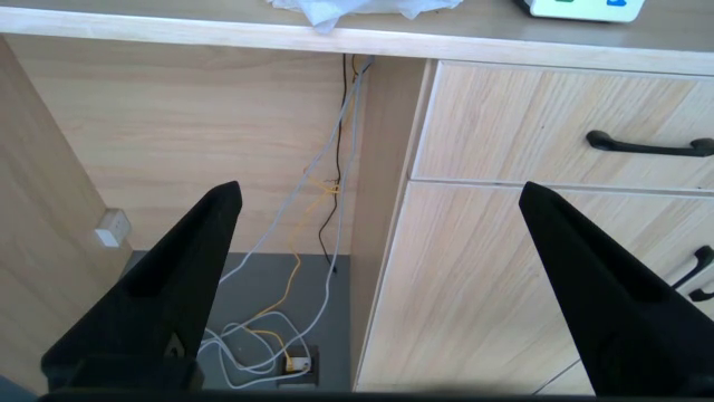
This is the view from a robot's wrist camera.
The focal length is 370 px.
quick q: point column 501, row 222 under 30cm from the cam? Write 1 for yes and 0 for no. 0
Tell me how far it is between point column 97, row 172 and the drawers at column 536, row 123. Use centimeters. A rough figure will do. Leave out the unit. 104
Please tell me the depth of point column 443, row 329 as seen from the camera. Use centimeters. A rough figure will do. Leave out the unit. 57
What depth would a depth sensor at the camera report for the drawers at column 536, row 123 (centimeters)? A rough figure will do. Leave out the unit. 30
Judge whether point column 97, row 172 lies more than 200cm away from the camera. Write 1 for yes and 0 for no. 0
Depth-wise, point column 276, row 19 or point column 576, row 289: which comes first? point column 576, row 289
How far from point column 443, row 329 is point column 576, row 289 (centimeters)? A rough figure will do. Leave out the unit. 50
